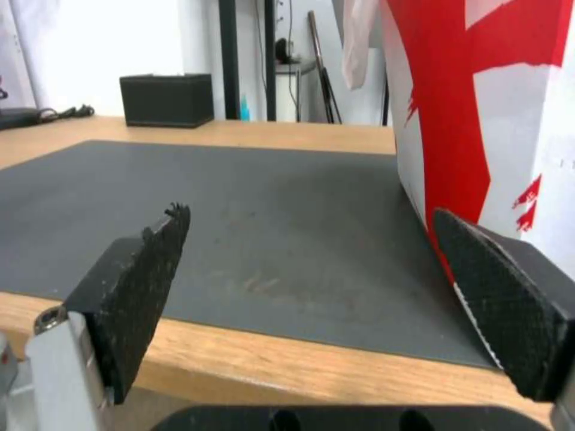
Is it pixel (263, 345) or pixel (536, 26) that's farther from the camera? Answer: Pixel (263, 345).
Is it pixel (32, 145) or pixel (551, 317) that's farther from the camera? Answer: Pixel (32, 145).
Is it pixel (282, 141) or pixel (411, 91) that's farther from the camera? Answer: Pixel (282, 141).
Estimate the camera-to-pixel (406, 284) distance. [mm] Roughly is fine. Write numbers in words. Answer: Two hundred fifty-three millimetres.
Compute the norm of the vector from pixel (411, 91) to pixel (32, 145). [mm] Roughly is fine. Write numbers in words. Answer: Seven hundred fifty-nine millimetres.
